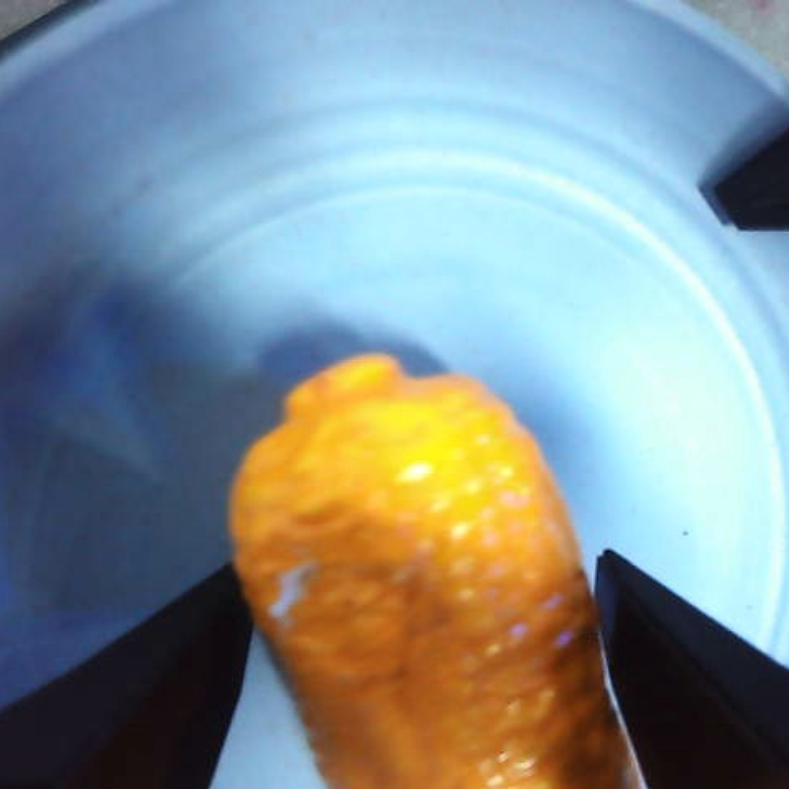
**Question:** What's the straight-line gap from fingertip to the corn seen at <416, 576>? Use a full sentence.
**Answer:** Measured at the fingertips, my distance to the corn seen at <416, 576> is 0.9 inches.

